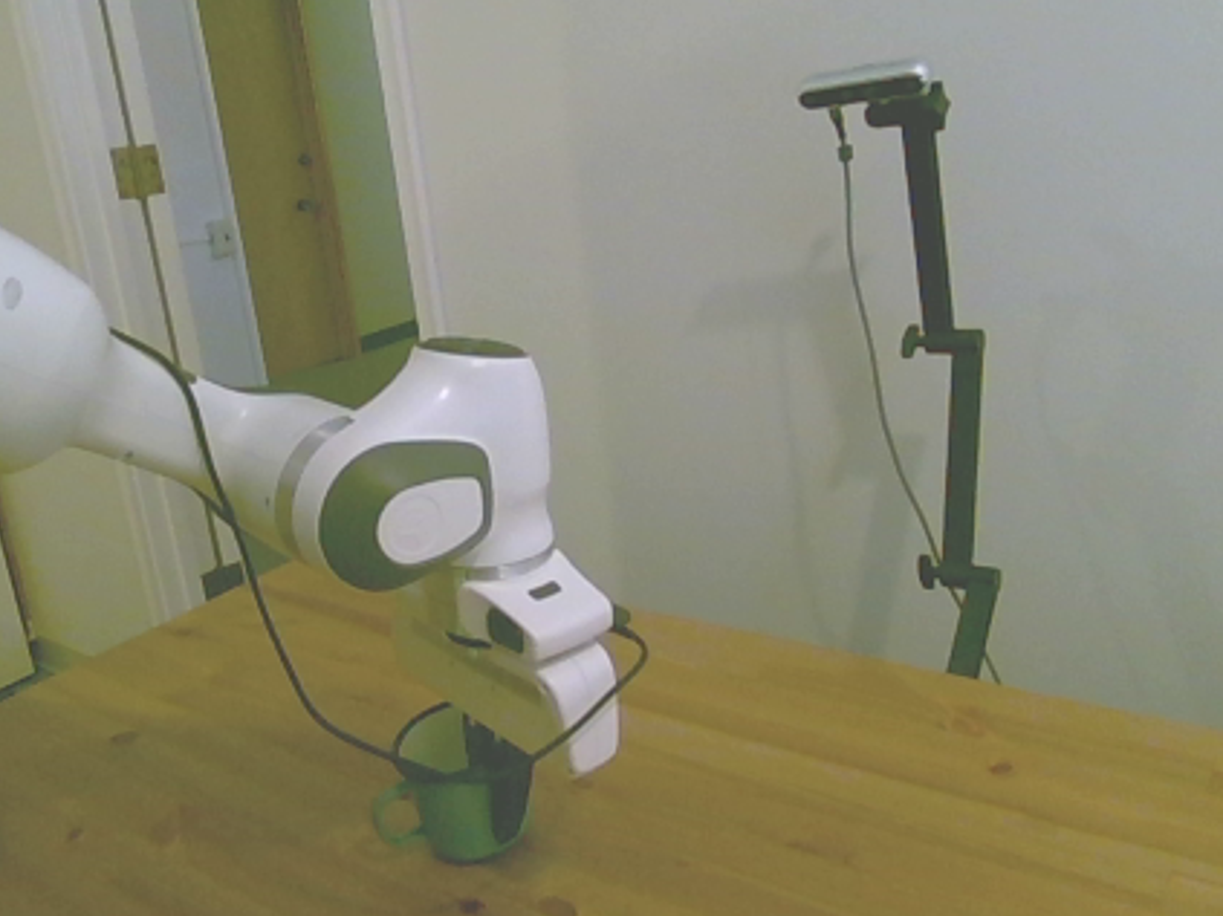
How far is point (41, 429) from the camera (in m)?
0.49
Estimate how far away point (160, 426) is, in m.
0.64
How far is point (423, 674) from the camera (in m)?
0.79
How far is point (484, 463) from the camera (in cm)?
64.0
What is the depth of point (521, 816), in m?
0.77
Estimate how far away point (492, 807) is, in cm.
77.1
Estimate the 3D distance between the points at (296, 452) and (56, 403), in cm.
16.9
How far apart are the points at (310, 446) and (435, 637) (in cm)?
20.4
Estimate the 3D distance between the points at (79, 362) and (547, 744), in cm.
36.3
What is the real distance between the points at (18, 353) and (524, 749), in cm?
43.1
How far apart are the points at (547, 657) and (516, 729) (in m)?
0.08
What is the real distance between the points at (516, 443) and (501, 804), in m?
0.26
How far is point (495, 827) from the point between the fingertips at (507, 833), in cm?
1.5
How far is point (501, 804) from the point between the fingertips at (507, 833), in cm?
3.6
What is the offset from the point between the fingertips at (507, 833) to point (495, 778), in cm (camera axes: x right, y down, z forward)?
-0.8, -4.6, -2.4
